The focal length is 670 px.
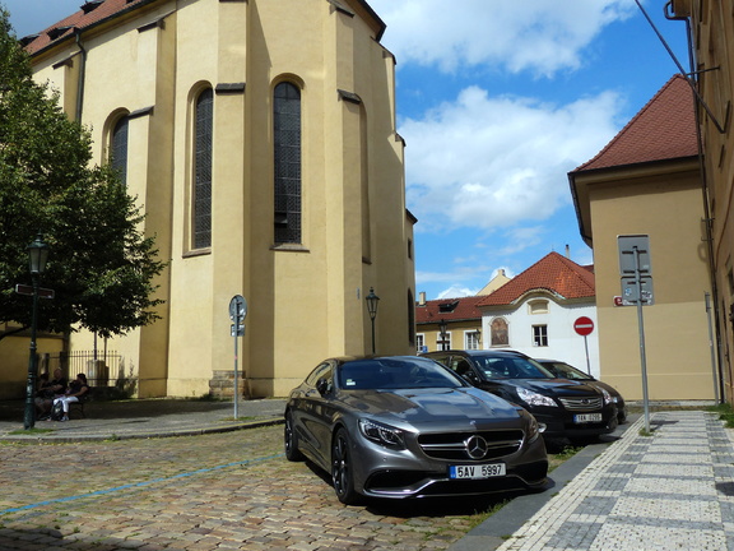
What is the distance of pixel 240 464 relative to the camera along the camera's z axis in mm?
8970

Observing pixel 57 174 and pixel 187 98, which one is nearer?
pixel 57 174

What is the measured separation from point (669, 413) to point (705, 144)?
8176 mm

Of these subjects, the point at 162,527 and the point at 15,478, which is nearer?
the point at 162,527

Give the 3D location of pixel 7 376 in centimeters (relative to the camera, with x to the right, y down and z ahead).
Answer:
(-1439, 405, 2687)

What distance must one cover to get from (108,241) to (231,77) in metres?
11.1

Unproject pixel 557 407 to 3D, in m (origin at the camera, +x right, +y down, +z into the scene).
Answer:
(2.85, 1.98, 10.10)

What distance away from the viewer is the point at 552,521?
527 centimetres

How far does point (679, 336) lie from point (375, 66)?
18112 mm

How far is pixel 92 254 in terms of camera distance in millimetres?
16989

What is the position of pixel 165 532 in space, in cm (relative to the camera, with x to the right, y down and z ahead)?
(-159, 202, 529)

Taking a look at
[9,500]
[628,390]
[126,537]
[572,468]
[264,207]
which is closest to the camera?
[126,537]

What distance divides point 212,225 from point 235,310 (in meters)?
9.92

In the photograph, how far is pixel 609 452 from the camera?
30.8 ft

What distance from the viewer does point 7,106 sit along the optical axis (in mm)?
17215

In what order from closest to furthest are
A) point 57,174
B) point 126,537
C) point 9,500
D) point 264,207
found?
point 126,537 → point 9,500 → point 57,174 → point 264,207

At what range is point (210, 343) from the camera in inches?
985

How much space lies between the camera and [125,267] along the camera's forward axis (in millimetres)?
17102

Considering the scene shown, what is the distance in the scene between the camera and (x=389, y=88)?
31754mm

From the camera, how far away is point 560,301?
47.7m

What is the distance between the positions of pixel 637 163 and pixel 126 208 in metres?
15.3

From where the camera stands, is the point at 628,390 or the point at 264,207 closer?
the point at 628,390

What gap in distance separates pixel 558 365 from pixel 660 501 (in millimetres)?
9904
